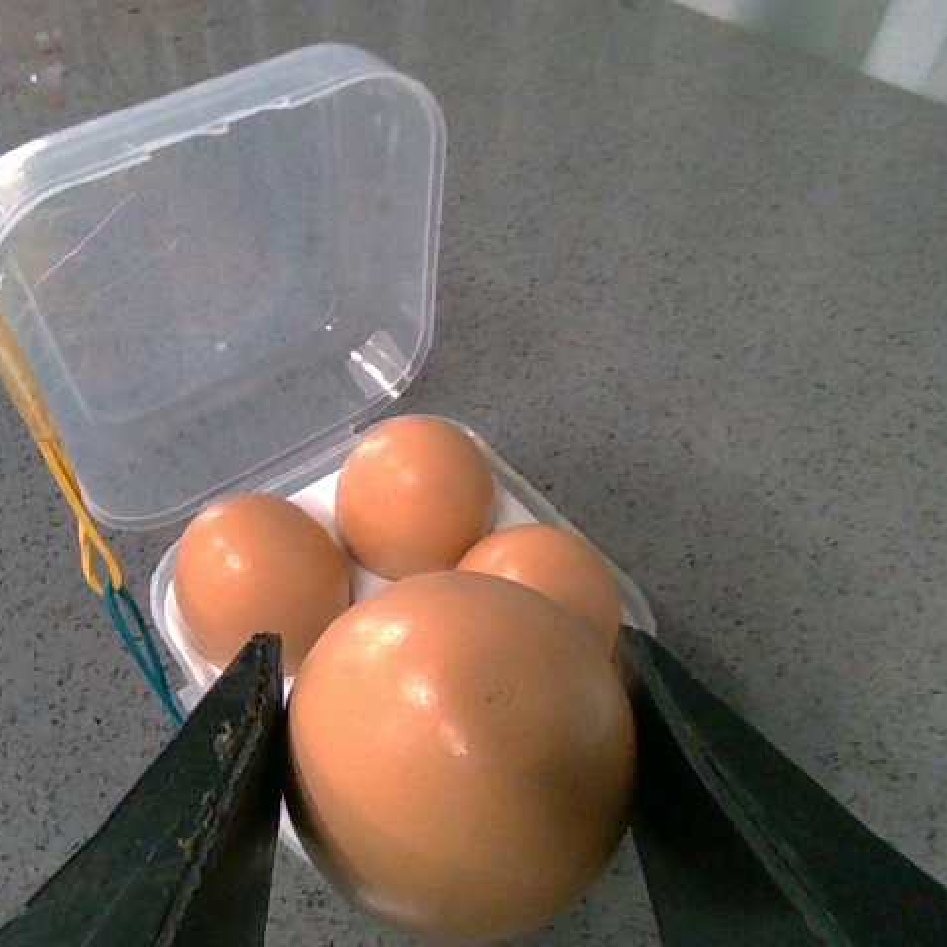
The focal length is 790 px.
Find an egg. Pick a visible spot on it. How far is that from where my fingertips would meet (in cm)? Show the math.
Where the fingertips would meet: pixel (428, 659), depth ≈ 10.0 cm
Egg: pixel (464, 748), depth ≈ 7.6 cm
Forward = object depth − fingertip depth = 7.6 − 10.0 = -2.4 cm
Right of the fingertips ≈ 0.2 cm
Down from the fingertips ≈ 0.3 cm
Straight-line distance = √(forward² + right² + down²) = √((-2.4)² + 0.2² + 0.3²) = 2.4 cm
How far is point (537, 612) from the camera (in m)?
0.087
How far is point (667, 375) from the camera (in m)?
0.282
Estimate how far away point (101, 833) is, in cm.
6.6
